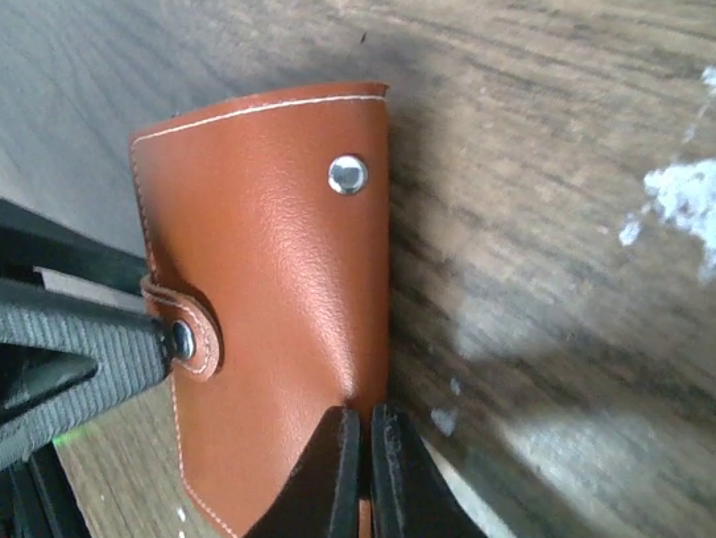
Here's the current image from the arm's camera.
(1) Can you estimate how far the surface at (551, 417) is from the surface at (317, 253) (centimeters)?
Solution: 4.8 cm
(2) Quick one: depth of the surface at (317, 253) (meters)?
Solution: 0.092 m
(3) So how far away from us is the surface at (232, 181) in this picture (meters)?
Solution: 0.101 m
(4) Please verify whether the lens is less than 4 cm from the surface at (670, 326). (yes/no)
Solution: no
